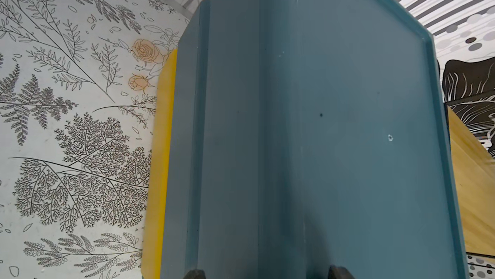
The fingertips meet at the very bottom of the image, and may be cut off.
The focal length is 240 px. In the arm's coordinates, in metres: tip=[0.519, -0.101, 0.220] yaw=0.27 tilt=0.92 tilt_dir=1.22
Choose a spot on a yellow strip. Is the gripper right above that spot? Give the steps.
Yellow strip: at (152, 248)
Going straight down, the gripper lands at: (263, 277)
Gap right in the image: about -0.008 m
Gap up in the image: about -0.007 m (measured parallel to the ground, though from here the point appears above the landing spot)
Image right, in the arm's axes = (cos(yaw), sin(yaw)) = (cos(0.27), sin(0.27)) = (0.964, 0.267)
Image up, in the arm's axes = (-sin(yaw), cos(yaw)) = (-0.267, 0.964)
Move = gap right * image right + gap up * image up = -0.008 * (0.964, 0.267) + (-0.007) * (-0.267, 0.964) = (-0.006, -0.009) m
New position = tip + move = (0.519, -0.101) + (-0.006, -0.009) = (0.513, -0.110) m
Length of the move = sqrt((-0.006)^2 + (-0.009)^2) = 0.011 m
Lined up (within 0.02 m)? 0.011 < 0.02, so yes
